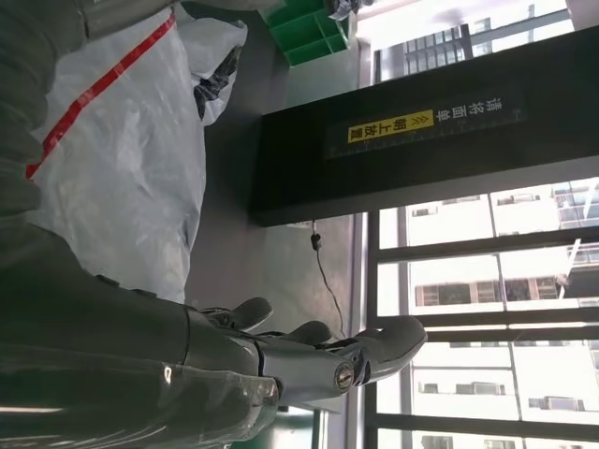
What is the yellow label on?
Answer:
The black panel
What's the depth to the point at (509, 134)? No need to be exact.
Answer:
383 mm
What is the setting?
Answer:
It is an indoor space beside large windows that look out on a pale building.
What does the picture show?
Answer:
A sideways view past a dark robotic hand shows a white plastic bag with a red stripe, a black panel with a yellow label and Chinese text, a green crate and large windows.
distance from camera to the point seen at (483, 141)? No need to be exact.
Answer:
387 mm
If you measured straight from the point seen at (483, 141) to the point at (399, 131) with a ruler, what would you get? No need to be exact.
Answer:
84 mm
